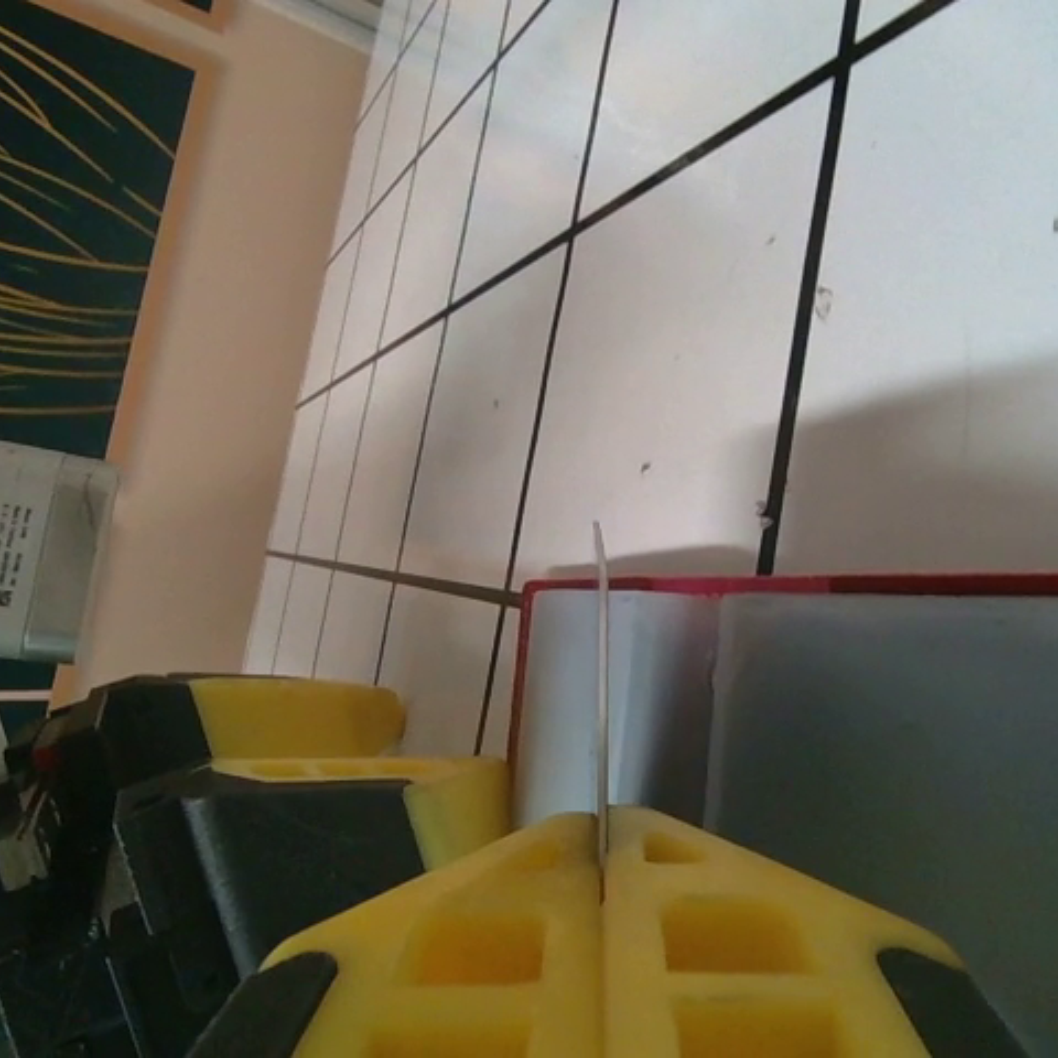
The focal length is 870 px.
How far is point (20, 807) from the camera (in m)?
0.169
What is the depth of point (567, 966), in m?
0.062
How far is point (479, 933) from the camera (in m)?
0.071
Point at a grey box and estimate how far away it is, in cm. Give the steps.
Location: (18, 552)
Endpoints: (8, 657), (49, 451)
Size in the image = sqrt((49 - 8)^2 + (657 - 451)^2) = 210 px
Physical size: about 4.1 cm
Distance = focal length * physical size / size in the image = 870 * 4.1 / 210 = 17.0 cm
